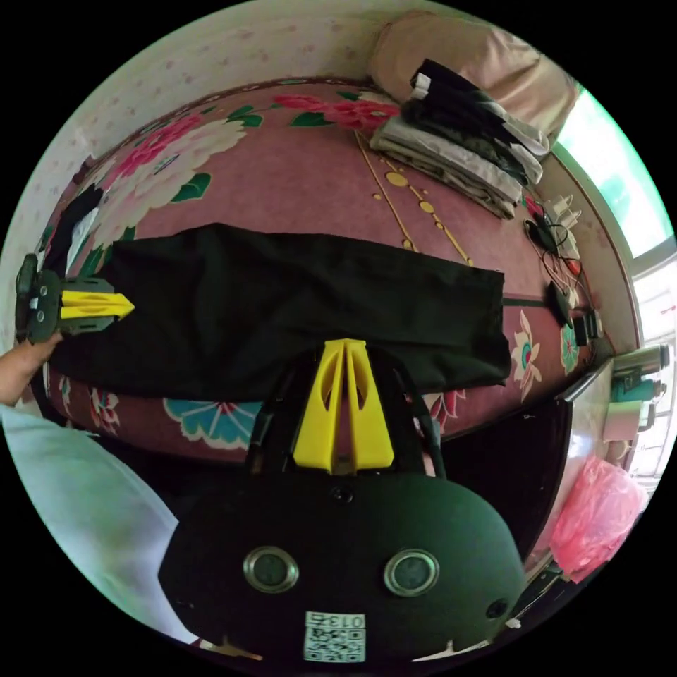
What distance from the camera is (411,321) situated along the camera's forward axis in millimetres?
333

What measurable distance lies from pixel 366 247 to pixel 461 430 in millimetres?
406

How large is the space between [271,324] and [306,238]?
172 millimetres

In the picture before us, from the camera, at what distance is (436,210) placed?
0.406 m

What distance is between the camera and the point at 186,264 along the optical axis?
0.283m

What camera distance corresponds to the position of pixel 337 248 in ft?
1.100

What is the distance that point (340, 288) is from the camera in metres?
0.324

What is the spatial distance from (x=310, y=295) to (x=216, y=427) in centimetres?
27.4

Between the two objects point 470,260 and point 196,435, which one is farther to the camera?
point 470,260

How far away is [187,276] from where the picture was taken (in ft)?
0.932

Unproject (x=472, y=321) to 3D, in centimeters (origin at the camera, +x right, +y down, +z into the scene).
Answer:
(27.5, -4.4, 34.8)

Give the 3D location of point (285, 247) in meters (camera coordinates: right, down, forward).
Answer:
(-0.090, -0.169, 0.322)

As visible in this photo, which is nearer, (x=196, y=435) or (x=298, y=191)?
(x=196, y=435)

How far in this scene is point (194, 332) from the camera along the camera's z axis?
0.283 m

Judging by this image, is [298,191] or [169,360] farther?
[298,191]

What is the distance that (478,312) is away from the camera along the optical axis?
350 millimetres

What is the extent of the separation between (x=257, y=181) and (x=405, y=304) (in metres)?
0.449

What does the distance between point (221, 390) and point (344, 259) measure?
0.303 meters

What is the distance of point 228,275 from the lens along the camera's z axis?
11.75 inches

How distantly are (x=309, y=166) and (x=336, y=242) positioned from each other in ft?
0.934

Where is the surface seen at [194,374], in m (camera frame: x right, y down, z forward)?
(-0.236, 0.052, 0.279)
